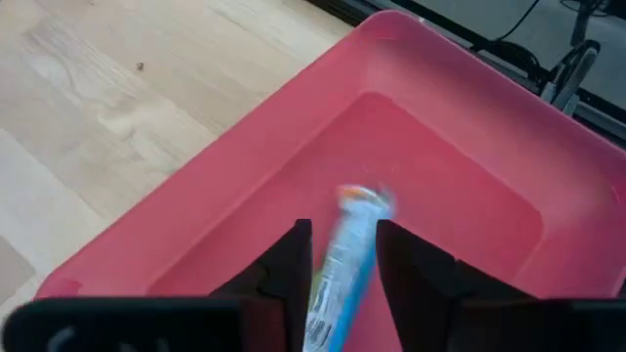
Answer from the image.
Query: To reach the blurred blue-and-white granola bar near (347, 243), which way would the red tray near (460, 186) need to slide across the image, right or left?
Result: Left
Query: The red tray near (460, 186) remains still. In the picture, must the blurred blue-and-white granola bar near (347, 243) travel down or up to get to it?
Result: Up
